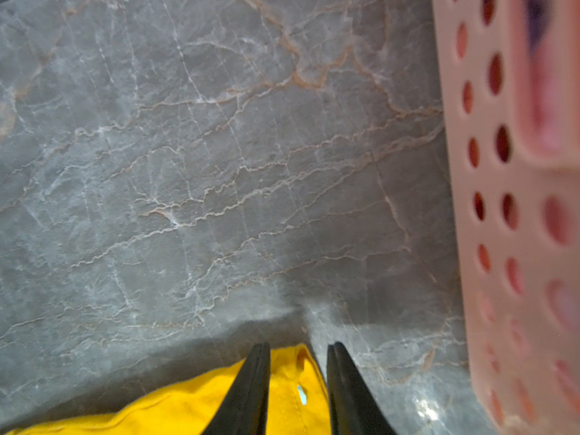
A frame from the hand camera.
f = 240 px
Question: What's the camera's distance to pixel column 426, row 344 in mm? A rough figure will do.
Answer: The camera is 100 mm from pixel column 426, row 344.

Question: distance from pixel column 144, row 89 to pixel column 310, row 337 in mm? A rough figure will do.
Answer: It comes to 132 mm.

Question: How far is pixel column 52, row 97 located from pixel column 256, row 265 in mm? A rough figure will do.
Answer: 133 mm or so.

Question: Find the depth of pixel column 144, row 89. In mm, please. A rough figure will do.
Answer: The depth is 117 mm.

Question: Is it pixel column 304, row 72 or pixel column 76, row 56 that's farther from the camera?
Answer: I think pixel column 76, row 56.

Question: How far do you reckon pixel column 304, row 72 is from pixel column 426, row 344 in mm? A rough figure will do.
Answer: I'd say 117 mm.

